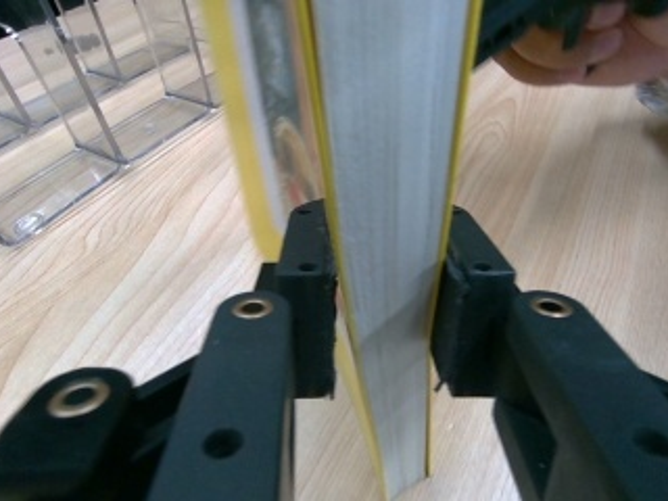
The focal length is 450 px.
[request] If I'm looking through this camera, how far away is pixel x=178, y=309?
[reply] 214mm
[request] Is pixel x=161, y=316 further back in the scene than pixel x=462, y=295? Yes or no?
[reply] yes
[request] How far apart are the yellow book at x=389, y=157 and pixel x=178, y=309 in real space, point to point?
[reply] 170mm
